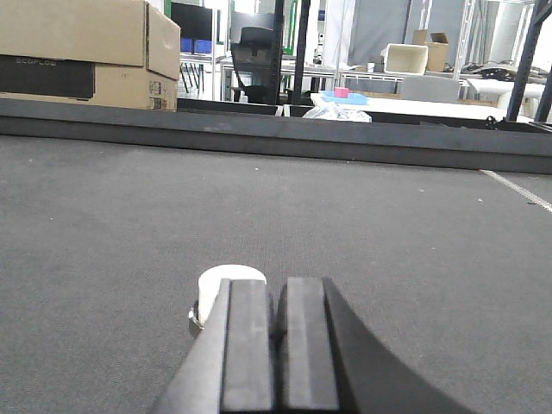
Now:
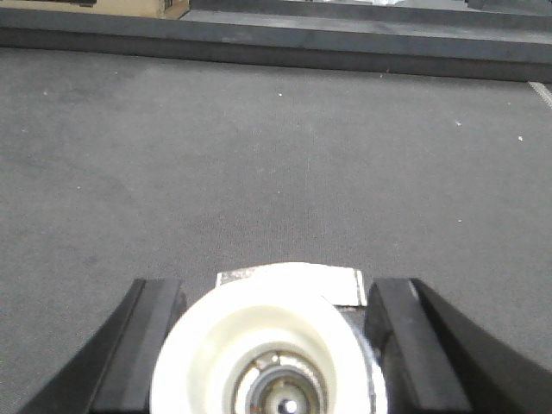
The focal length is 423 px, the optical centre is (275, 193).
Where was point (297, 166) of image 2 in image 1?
[272, 211]
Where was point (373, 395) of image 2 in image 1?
out of view
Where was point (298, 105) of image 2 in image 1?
[273, 176]
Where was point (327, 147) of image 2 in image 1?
[301, 199]
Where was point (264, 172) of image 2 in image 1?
[240, 214]
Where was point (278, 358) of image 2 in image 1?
out of view
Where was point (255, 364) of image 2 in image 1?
out of view
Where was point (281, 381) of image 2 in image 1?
out of view
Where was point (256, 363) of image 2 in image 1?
out of view
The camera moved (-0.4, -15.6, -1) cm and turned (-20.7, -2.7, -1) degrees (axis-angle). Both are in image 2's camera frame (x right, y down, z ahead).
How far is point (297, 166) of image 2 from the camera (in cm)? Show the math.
In image 1: (272, 211)
Lens distortion: small
With the camera's turn undone = (272, 211) rotated by (20.7, 2.7, 1) degrees = (294, 53)
Parallax in y = 53 - 166 = -113 px
Pixels from centre = 53 - 193 = -140 px
Depth = (focal length * move down - pixels from centre * move ahead) / parallax = (423 * (-15.6) - (-140) * (-1)) / (-113) = (-6598.8 - 140) / (-113) = -6738.8 / (-113) = 59.6 cm
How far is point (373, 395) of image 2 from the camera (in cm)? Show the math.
In image 1: out of view, so can't triangulate
Estimated depth ~ 8.6 cm
